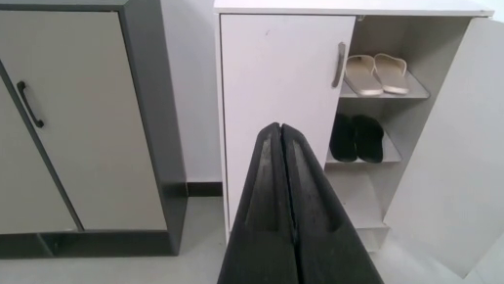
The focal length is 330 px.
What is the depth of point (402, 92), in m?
0.711
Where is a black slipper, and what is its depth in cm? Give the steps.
Location: (369, 132)
Edge pixels: (355, 139), (381, 139)
Span in the image = 381 - 355 = 26 px
Physical span ≈ 7.1 cm
Depth = focal length · physical span / span in the image = 330 · 7.1 / 26 = 90.1 cm
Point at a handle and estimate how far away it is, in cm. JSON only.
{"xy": [39, 123], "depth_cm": 67.7}
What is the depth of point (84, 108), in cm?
66.0
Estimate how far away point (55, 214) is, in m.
0.863
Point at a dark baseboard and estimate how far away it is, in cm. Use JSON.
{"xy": [200, 188], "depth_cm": 116.3}
